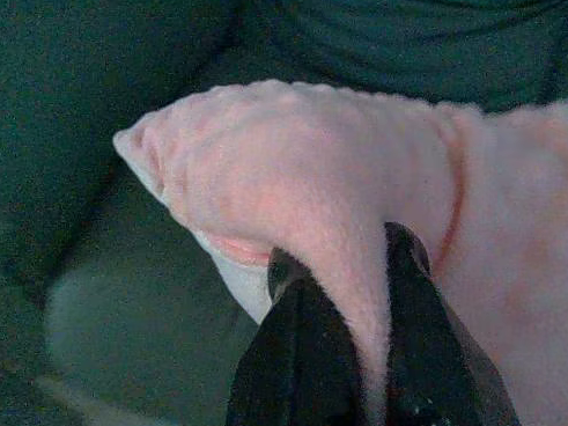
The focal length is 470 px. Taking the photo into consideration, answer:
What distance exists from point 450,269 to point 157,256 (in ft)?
1.056

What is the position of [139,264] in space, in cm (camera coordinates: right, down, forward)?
(-11.7, 4.2, 39.3)

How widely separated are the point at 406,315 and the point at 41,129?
34.5cm

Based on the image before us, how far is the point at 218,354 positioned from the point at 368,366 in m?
0.348

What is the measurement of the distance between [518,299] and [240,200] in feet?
0.218

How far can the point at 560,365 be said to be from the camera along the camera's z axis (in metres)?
0.089

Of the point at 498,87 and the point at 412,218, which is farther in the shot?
the point at 498,87

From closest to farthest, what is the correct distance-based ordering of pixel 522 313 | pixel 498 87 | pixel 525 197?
pixel 522 313
pixel 525 197
pixel 498 87

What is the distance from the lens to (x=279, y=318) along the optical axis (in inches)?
2.59

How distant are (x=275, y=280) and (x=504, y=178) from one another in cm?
8.0

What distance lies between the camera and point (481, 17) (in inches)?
25.80

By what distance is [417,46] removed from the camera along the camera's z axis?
0.665 metres

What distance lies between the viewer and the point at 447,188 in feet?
0.380

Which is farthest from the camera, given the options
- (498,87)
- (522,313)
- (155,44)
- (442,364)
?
(498,87)

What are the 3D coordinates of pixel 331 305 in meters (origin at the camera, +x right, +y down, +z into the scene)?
(0.007, 0.013, 0.066)

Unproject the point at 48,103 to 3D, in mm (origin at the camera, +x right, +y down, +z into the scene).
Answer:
(-169, -79, 352)

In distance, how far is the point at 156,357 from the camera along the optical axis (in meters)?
0.398

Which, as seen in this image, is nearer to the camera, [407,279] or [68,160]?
[407,279]

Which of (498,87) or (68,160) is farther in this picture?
(498,87)

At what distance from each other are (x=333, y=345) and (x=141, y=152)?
0.373ft

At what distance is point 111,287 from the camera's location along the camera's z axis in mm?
393

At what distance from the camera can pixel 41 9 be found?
38.4 cm

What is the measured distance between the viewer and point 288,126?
9.9 cm
